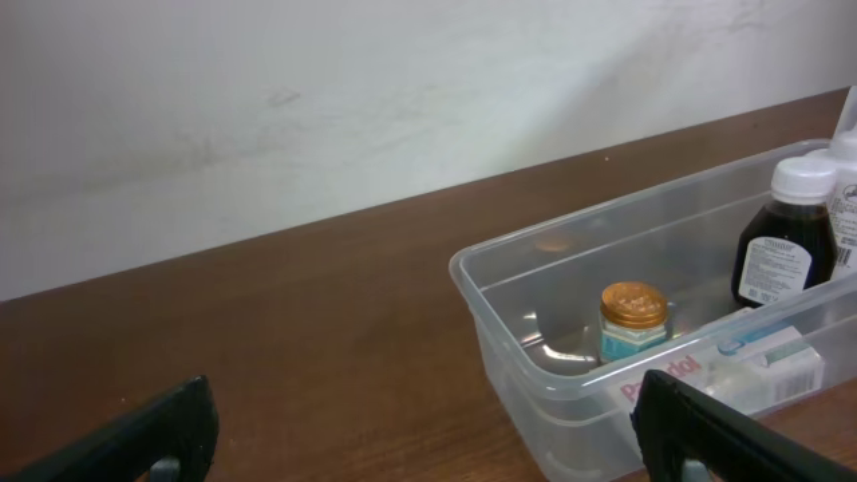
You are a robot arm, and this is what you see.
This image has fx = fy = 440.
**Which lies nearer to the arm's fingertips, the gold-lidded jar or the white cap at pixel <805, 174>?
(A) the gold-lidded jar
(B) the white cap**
A

